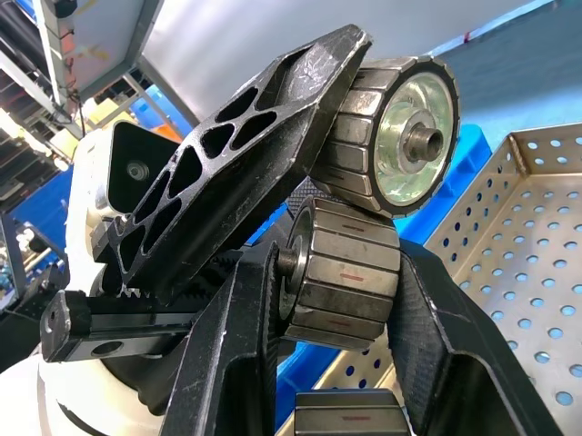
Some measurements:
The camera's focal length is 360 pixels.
point-to-point distance the point at [346, 292]–the point at [297, 242] (millimeters): 18
the point at [297, 242] distance to camera (millimeters): 87
real distance the point at [279, 120] to the point at [116, 337] (millimeters): 64
Euclidean the point at [448, 128]–the point at [103, 63] (millimeters): 1161
the point at [428, 122] camera range (millimeters): 82
depth reading for the point at [103, 63] (millimeters): 1010
the point at [279, 120] depth estimate (millimeters): 68
distance camera to the point at [346, 292] (millimeters): 77
